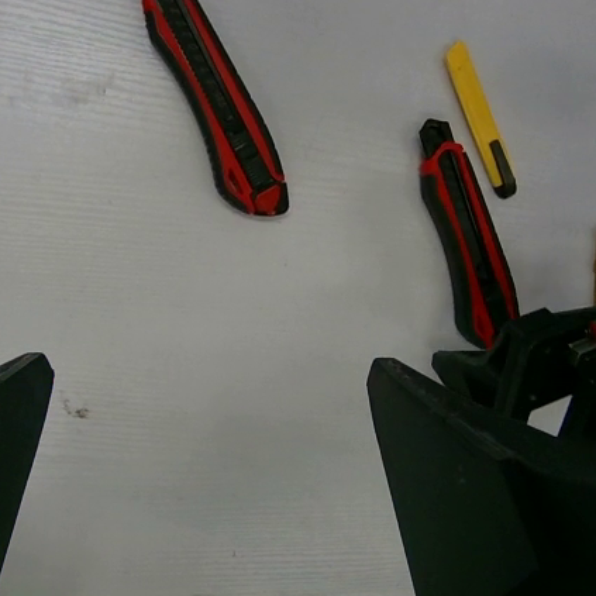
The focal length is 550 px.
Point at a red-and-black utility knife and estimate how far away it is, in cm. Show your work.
Location: (250, 176)
Edge pixels: (186, 95), (237, 73)
Apparent span = √((237 − 186)² + (95 − 73)²) = 56 px
Actual span ≈ 3.0 cm
Depth = focal length × actual span ÷ apparent span = 550 × 3.0 ÷ 56 = 29.5 cm
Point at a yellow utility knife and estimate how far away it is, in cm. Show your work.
Location: (493, 151)
Edge pixels: (453, 46), (510, 196)
Apparent span = √((510 − 453)² + (196 − 46)²) = 160 px
Actual span ≈ 10.0 cm
Depth = focal length × actual span ÷ apparent span = 550 × 10.0 ÷ 160 = 34.4 cm
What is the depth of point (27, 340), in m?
0.327
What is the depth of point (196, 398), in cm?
34.8
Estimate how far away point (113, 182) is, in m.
0.319
